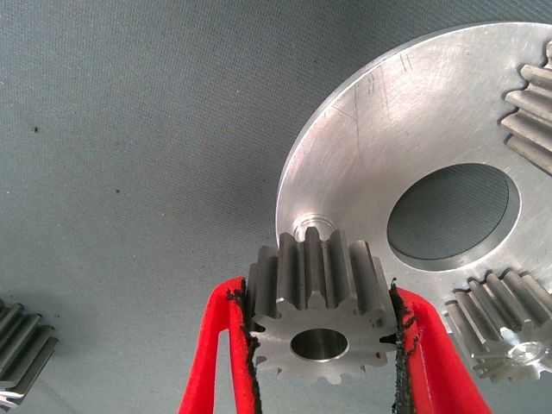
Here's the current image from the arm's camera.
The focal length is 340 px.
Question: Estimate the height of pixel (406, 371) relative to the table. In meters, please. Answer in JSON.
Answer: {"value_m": 0.074}

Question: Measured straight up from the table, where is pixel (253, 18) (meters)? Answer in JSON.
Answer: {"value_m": 0.000}

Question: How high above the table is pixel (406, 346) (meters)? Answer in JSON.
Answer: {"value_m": 0.070}

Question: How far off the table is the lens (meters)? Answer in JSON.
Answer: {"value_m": 0.117}

